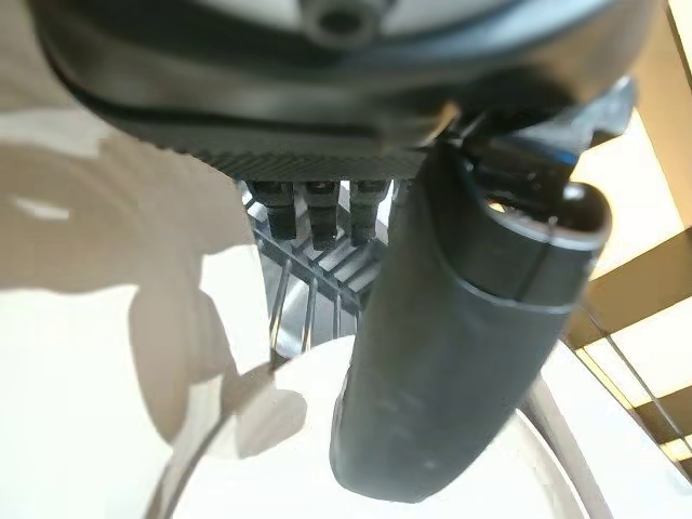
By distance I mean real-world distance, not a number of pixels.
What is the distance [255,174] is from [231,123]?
0.03 m

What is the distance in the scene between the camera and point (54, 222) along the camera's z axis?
12.2 cm

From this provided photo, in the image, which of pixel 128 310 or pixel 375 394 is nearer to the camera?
pixel 375 394

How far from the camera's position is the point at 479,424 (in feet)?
0.22

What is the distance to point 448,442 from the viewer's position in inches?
2.82

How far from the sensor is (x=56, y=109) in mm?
127

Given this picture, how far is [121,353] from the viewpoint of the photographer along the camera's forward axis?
13.2 cm

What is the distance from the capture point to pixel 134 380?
0.13 metres

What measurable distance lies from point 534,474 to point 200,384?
0.19m

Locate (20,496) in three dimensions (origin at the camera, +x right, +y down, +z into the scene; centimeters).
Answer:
(-10.3, 6.7, 9.7)

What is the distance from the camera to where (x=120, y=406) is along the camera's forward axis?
5.03 inches

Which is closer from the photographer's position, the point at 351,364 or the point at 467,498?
the point at 351,364

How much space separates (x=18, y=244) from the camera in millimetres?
112

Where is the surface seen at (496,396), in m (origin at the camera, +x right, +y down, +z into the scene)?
(0.026, 0.023, 0.062)

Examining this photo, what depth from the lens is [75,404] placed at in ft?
0.38

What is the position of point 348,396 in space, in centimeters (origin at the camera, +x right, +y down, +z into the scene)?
(-0.3, 3.1, 8.3)

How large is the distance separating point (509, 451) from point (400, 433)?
16.3 cm

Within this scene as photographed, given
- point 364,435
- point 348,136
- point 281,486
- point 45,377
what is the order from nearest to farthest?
point 348,136, point 364,435, point 45,377, point 281,486

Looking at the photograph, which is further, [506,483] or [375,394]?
[506,483]

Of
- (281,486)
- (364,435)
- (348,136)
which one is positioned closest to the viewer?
(348,136)

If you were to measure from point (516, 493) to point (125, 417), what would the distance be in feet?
0.67

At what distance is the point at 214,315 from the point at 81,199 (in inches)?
2.89

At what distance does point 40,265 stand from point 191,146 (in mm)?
100
